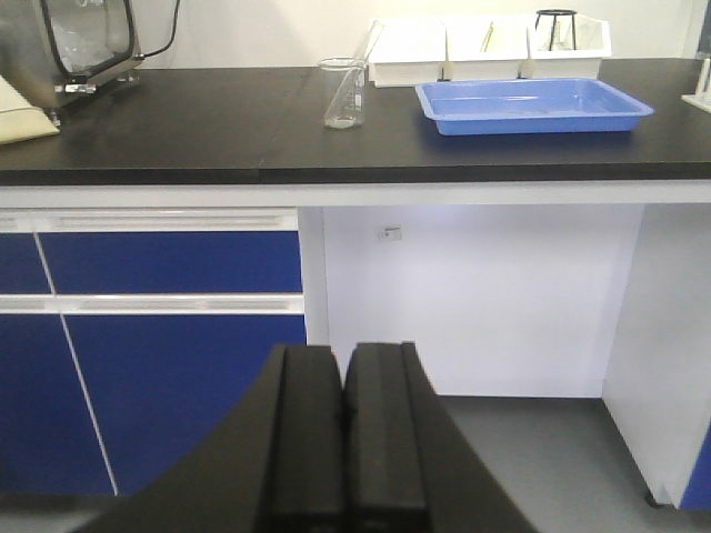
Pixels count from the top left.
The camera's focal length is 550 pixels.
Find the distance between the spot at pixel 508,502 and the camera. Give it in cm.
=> 7.0 cm
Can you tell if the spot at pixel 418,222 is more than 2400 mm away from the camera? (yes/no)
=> no
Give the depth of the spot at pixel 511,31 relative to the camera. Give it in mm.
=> 1102 mm
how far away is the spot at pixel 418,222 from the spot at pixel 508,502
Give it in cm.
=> 108.6 cm
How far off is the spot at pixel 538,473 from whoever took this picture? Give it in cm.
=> 117.1 cm
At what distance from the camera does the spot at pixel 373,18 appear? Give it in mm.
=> 1310 mm
